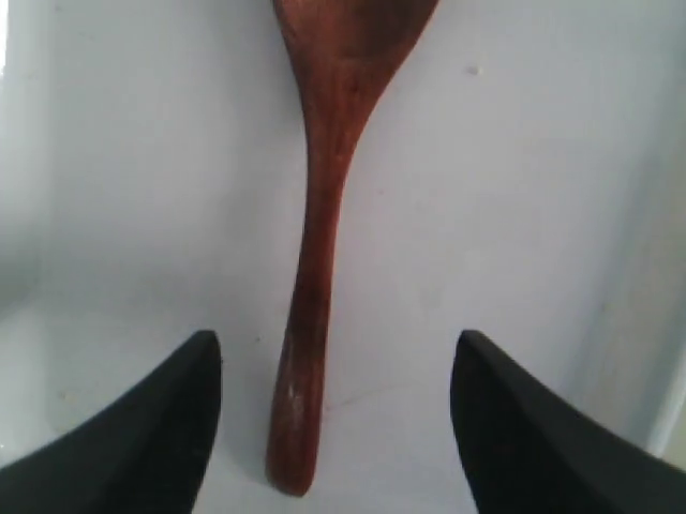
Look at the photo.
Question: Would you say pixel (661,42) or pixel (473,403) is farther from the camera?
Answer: Between pixel (661,42) and pixel (473,403), the more distant from the lens is pixel (661,42).

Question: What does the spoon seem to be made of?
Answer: It looks like it's made of wood.

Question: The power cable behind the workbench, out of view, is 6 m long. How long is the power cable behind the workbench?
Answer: The power cable is 6 m long.

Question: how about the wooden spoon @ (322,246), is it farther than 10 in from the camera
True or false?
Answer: False

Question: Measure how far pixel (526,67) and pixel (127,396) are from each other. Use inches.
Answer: The 3D distance between pixel (526,67) and pixel (127,396) comes to 4.7 in.

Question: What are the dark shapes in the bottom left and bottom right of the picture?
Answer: The gripper's fingers

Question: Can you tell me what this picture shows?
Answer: A dark reddish-brown spoon lies on a pale surface, with two blurry dark gripper fingers reaching in from the bottom of the picture.

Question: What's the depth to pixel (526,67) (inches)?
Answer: Pixel (526,67) is at a depth of 5.3 in.

